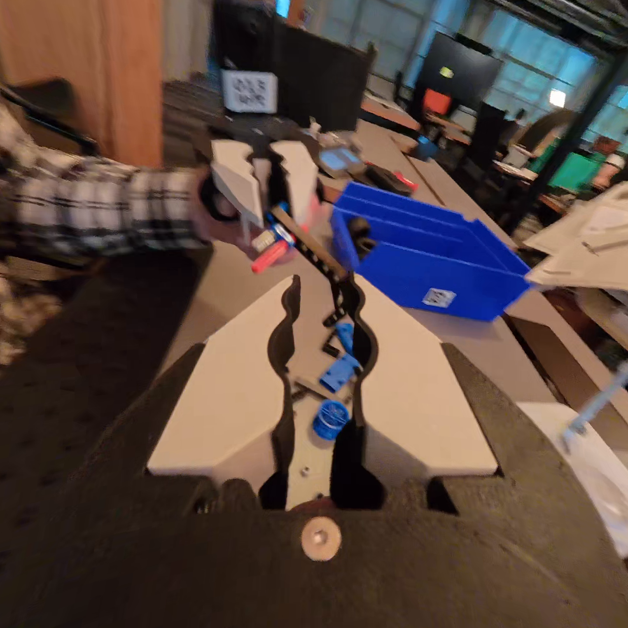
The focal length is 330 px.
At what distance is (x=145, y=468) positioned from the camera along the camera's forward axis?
0.064m

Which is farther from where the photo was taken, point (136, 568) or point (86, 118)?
point (86, 118)

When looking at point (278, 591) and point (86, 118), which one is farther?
point (86, 118)

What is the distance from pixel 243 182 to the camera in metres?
0.190

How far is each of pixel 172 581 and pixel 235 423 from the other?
2.9 cm

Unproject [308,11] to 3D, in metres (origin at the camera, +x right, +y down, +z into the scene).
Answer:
(-0.064, -4.375, 4.710)

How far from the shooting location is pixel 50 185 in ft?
1.104

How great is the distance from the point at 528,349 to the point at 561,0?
7007mm

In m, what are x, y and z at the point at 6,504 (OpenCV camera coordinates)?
(-0.174, 0.107, 0.196)

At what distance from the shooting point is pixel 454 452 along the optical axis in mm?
65

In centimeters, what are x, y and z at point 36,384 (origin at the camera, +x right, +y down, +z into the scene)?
(-20.1, 5.0, 24.9)

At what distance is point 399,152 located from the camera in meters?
1.312

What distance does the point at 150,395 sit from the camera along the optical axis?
7.9 cm

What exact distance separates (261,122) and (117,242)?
20.8cm

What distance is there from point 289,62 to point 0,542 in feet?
3.976

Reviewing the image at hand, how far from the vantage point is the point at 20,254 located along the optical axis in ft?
1.204

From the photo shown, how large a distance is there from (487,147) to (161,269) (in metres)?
2.641

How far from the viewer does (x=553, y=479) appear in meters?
0.061

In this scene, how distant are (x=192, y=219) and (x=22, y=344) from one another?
0.634 feet

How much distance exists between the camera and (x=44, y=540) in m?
0.055
